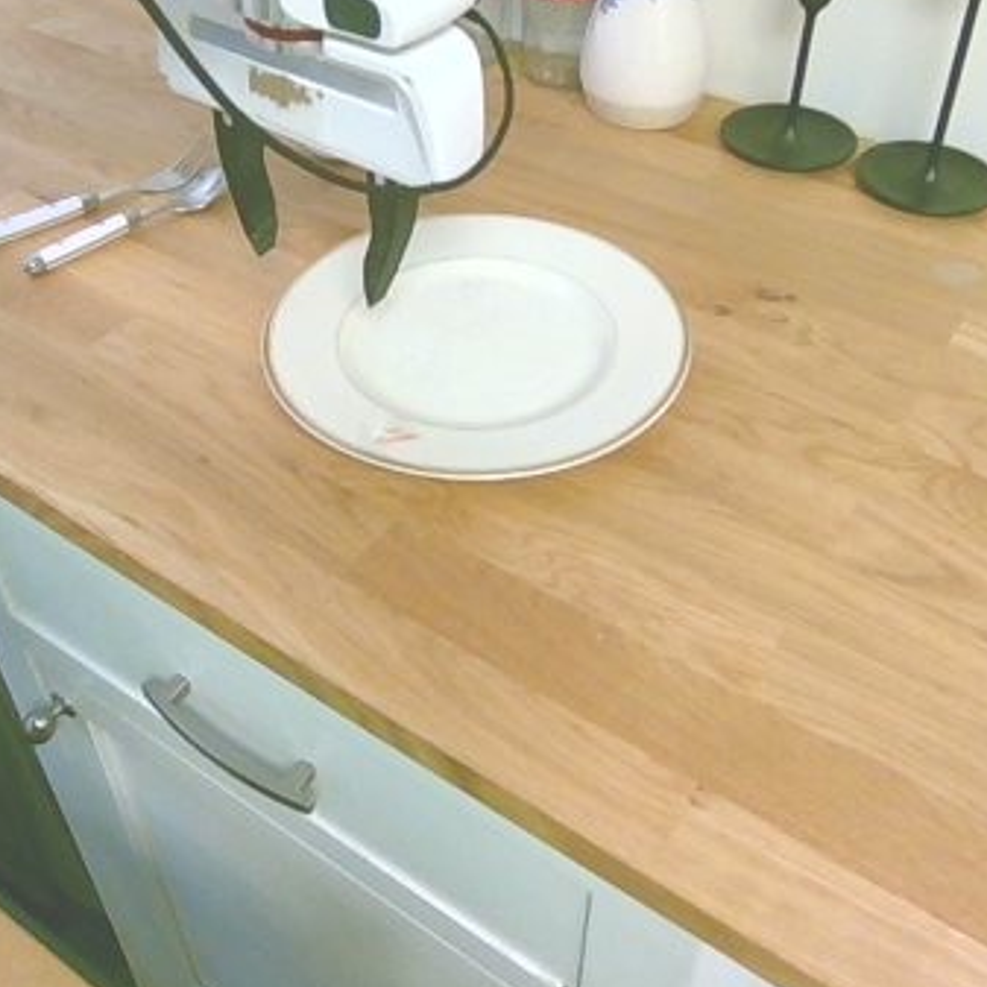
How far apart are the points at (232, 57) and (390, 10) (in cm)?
13.1
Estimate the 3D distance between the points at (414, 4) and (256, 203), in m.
0.197
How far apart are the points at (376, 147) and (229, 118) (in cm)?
11.3
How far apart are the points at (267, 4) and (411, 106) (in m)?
0.081
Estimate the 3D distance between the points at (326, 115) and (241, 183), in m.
0.102
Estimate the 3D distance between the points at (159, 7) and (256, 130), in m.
0.081
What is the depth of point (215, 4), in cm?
59.0
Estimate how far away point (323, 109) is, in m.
0.583
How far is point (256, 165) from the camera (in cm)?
65.5
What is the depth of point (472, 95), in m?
0.557
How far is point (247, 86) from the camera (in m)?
0.608
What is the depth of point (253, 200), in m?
0.666
